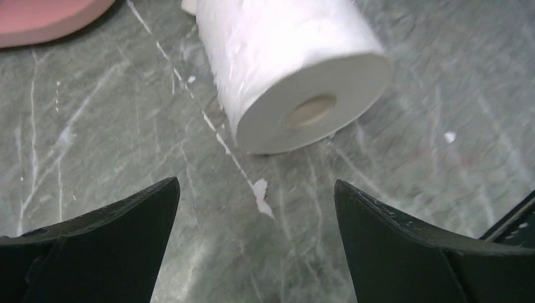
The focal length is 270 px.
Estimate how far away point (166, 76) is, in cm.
26.4
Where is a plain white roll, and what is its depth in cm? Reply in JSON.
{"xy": [301, 65], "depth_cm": 13.8}
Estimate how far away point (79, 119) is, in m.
0.245
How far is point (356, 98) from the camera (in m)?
0.189
